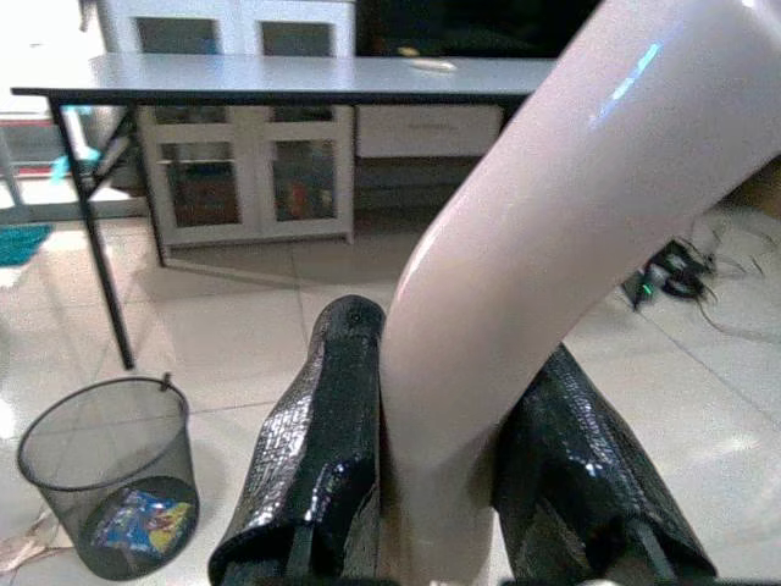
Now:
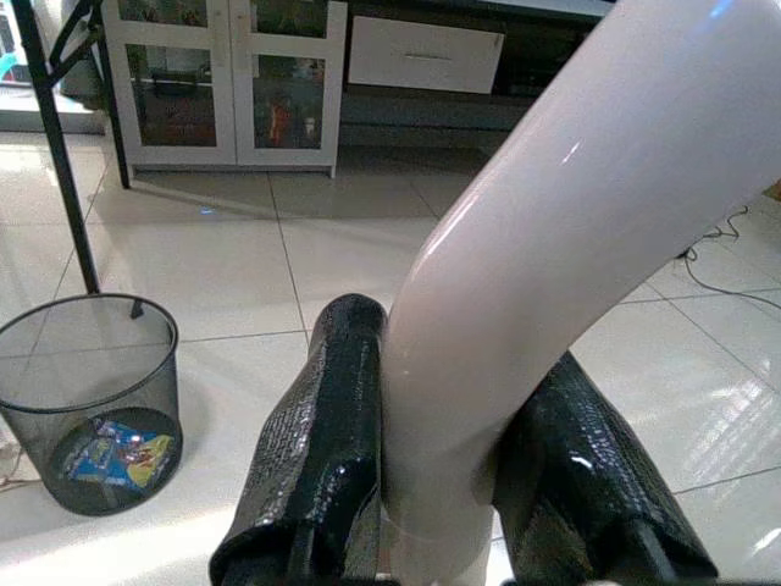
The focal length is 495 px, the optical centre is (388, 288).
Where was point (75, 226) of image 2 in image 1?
[113, 310]
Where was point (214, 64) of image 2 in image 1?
[237, 152]
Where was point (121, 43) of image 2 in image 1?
[156, 143]
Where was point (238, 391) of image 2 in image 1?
hidden
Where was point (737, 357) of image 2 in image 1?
[755, 404]
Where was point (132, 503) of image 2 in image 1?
[151, 568]
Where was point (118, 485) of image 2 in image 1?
[141, 550]
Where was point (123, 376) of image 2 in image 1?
[150, 448]
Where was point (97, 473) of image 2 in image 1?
[123, 539]
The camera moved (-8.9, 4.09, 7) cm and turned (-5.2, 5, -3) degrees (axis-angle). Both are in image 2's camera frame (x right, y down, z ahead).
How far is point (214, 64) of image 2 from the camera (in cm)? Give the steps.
Match in image 1: (237, 152)
Lens distortion: small
Corrected for the turn = (237, 152) rotated by (5.2, -5, 3) degrees = (192, 88)
Parallax in y = 88 - 64 = 24 px
Pixels from centre = 88 - 288 = -200 px
Depth = (focal length · move down - pixels from centre · move ahead) / parallax = (495 · 4.09 - (-200) · 7) / 24 = (2024.55 - (-1400)) / 24 = 3424.55 / 24 = 142.7 cm
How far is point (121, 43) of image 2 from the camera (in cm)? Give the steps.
Match in image 1: (156, 143)
Lens distortion: small
Corrected for the turn = (156, 143) rotated by (5.2, -5, 3) degrees = (102, 70)
Parallax in y = 70 - 43 = 27 px
Pixels from centre = 70 - 288 = -218 px
Depth = (focal length · move down - pixels from centre · move ahead) / parallax = (495 · 4.09 - (-218) · 7) / 27 = (2024.55 - (-1526)) / 27 = 3550.55 / 27 = 131.5 cm
